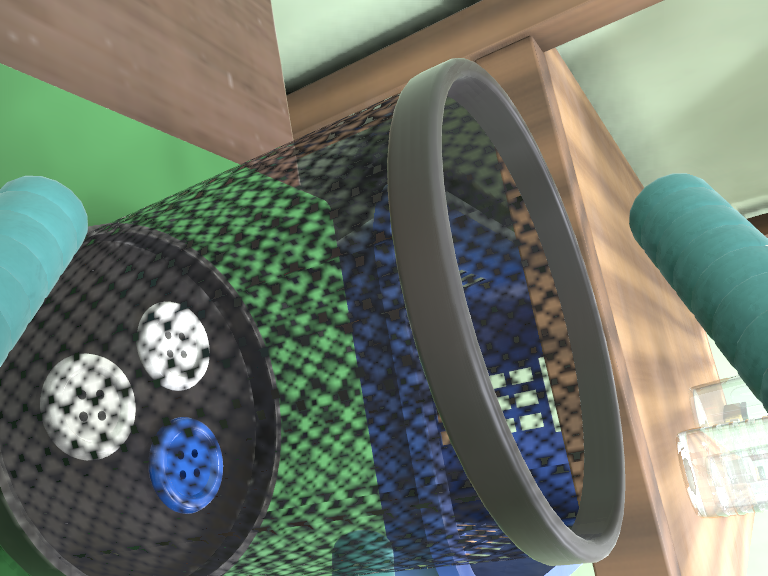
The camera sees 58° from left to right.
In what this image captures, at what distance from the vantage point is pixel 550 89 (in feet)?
1.462

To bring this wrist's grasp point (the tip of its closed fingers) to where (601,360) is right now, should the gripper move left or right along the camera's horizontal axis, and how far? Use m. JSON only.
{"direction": "right", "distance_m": 0.049}

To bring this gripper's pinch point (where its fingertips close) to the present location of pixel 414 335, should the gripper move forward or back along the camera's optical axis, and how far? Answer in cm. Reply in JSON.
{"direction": "back", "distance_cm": 4.8}

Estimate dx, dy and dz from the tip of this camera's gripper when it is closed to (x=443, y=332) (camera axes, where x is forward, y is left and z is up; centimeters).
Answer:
(-5.0, -1.1, 0.6)

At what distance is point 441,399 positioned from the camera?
8.1 cm

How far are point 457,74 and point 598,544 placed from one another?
0.072 m

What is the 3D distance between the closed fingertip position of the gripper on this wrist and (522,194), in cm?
4.8

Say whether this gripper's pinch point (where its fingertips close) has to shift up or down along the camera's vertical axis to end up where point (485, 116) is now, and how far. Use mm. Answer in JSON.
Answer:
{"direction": "up", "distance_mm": 43}

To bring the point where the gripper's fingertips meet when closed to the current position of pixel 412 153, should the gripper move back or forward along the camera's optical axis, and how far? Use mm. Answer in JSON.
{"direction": "back", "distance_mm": 43}

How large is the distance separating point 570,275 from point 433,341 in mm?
79

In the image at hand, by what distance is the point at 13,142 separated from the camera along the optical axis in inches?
5.94

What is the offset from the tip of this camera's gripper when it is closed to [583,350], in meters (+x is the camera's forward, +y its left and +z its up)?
(0.019, -0.046, -0.002)

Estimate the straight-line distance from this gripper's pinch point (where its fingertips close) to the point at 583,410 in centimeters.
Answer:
4.8

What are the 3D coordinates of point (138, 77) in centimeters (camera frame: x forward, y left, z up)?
(21.0, 7.4, 6.3)

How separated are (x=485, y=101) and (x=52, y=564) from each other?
0.367ft

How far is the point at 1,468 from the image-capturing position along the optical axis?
0.387ft

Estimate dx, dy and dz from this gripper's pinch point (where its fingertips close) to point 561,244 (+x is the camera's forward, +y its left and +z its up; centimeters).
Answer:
(2.0, -4.2, 2.0)

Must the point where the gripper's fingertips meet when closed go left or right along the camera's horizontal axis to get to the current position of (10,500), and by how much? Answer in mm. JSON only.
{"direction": "left", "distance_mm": 59}

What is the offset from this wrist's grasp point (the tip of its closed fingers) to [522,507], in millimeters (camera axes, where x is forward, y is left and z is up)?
(-45, -21, -16)

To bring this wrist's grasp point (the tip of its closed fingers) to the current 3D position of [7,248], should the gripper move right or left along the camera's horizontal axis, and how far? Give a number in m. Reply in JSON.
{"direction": "left", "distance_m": 0.045}
